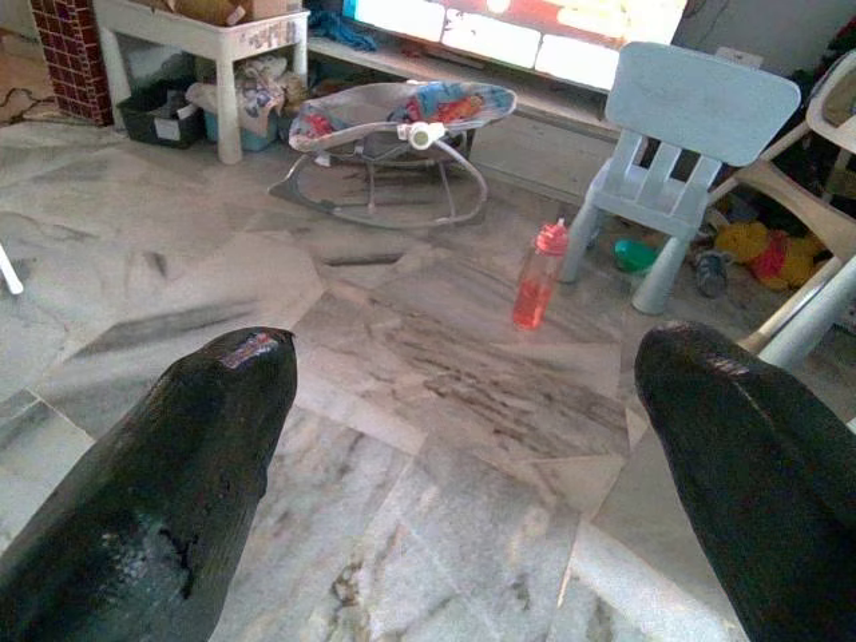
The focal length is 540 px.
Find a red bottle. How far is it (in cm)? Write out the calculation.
Location: (542, 264)
Edge pixels: (523, 267), (555, 278)
Size in pixels = √((555 − 523)² + (278 − 267)²) = 34 px
Physical size ≈ 7.6 cm
Depth = focal length × physical size / size in pixels = 540 × 7.6 / 34 = 120.7 cm
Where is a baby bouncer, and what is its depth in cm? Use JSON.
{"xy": [403, 126], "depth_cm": 144.0}
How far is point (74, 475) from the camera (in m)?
0.064
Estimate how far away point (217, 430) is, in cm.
7.0
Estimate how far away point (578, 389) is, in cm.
119.1
